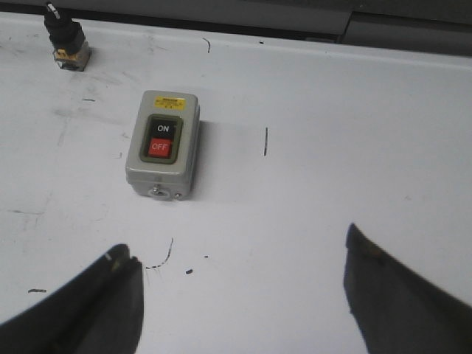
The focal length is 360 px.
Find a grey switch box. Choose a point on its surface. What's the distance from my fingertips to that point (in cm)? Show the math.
Where the fingertips would meet: pixel (243, 268), depth ≈ 11.7 cm
Grey switch box: pixel (161, 154), depth ≈ 32.5 cm
Ahead = object depth − fingertip depth = 32.5 − 11.7 = 20.8 cm
Right of the fingertips ≈ -6.8 cm
Down from the fingertips ≈ -4.4 cm
Distance = √(ahead² + right² + down²) = √(20.8² + (-6.8)² + (-4.4)²) = 22.3 cm
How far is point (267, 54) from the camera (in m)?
0.468
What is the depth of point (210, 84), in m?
0.438
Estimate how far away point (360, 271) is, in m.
0.101
